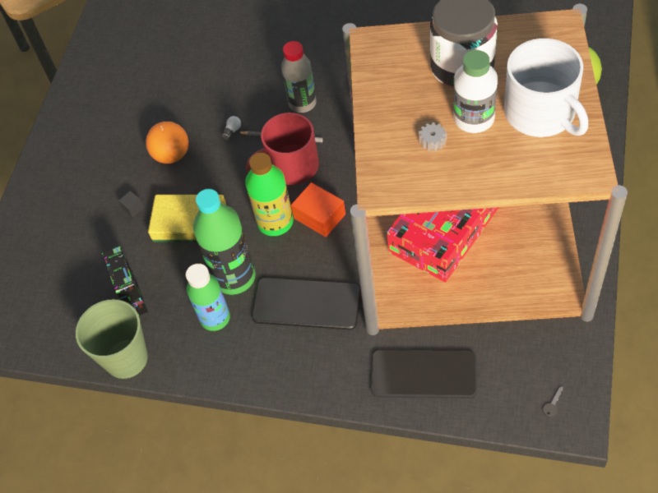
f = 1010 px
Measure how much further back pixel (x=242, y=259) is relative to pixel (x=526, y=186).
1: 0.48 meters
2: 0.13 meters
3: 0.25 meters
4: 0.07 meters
3
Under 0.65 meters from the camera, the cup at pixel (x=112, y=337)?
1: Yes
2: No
2
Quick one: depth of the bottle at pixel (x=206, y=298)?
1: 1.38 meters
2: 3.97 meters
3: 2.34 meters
1
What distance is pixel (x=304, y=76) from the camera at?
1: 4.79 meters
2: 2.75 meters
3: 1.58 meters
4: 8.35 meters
3
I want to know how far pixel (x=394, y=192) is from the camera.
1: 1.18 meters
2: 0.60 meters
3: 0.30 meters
1
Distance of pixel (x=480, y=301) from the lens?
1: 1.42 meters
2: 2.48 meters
1
